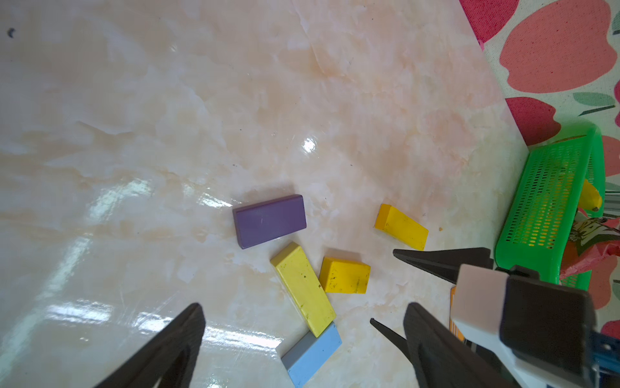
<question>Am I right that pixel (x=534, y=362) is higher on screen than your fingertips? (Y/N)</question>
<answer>N</answer>
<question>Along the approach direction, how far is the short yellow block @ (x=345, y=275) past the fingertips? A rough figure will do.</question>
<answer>11 cm</answer>
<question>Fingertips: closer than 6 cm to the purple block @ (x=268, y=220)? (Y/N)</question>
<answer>N</answer>
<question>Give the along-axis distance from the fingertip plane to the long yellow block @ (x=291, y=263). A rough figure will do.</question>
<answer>8 cm</answer>
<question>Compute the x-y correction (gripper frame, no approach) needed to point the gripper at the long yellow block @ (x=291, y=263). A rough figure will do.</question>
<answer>left 1 cm / down 5 cm</answer>
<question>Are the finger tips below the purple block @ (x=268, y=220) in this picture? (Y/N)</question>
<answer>Y</answer>
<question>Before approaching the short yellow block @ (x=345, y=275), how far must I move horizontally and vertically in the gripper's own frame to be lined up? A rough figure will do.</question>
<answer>right 4 cm / down 9 cm</answer>
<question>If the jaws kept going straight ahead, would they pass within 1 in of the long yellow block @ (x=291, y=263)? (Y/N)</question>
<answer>N</answer>
